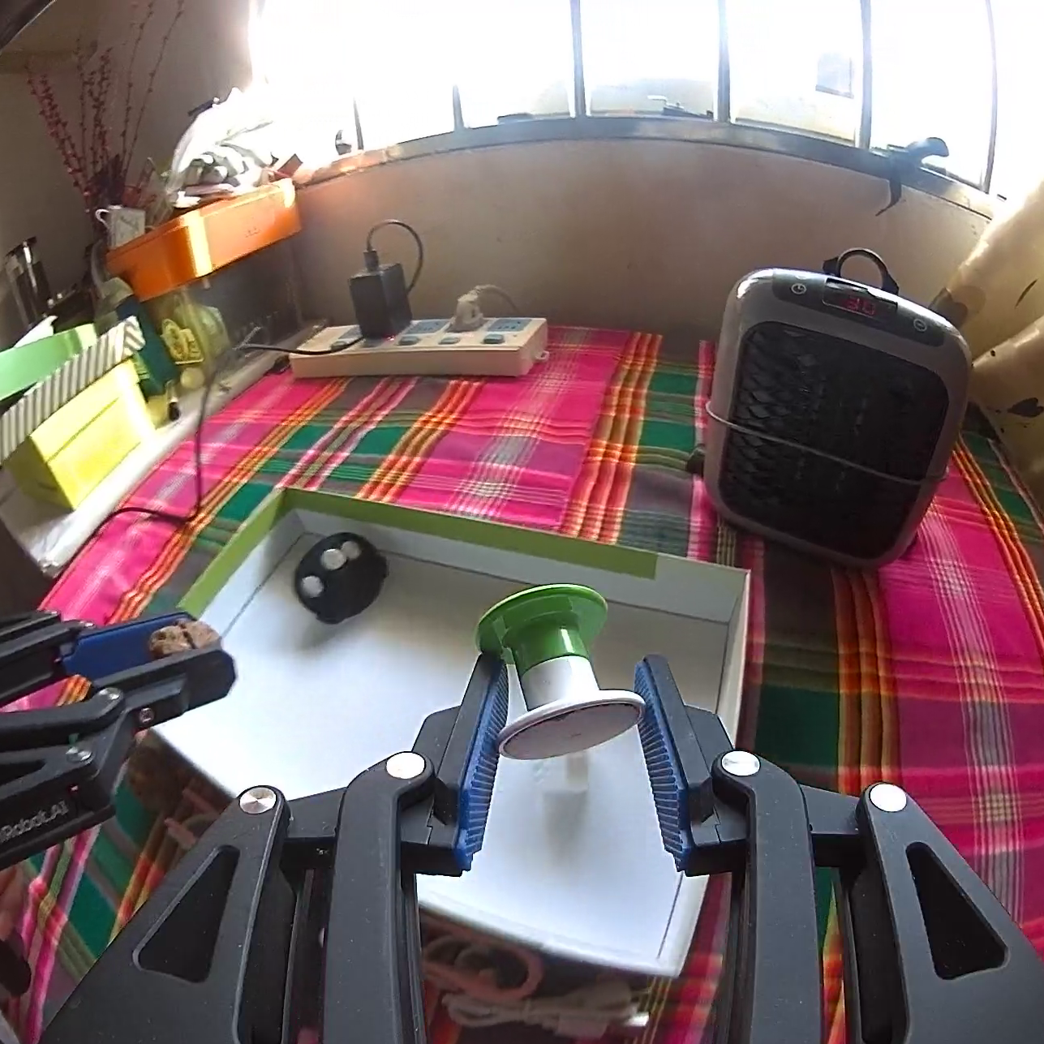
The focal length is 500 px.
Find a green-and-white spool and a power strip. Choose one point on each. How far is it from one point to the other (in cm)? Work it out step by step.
Green-and-white spool: at (544, 628), depth ≈ 11.2 cm
Power strip: at (504, 345), depth ≈ 37.6 cm
Gap across the image ≈ 18.3 cm
Depth gap = 37.6 − 11.2 = 26.4 cm
Distance = √(gap across the image² + depth gap²) = √(18.3² + 26.4²) = 32.1 cm
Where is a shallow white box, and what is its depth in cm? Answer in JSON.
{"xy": [576, 877], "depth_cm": 13.9}
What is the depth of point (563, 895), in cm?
13.5
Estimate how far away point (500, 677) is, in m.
0.11
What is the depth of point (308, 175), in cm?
43.4
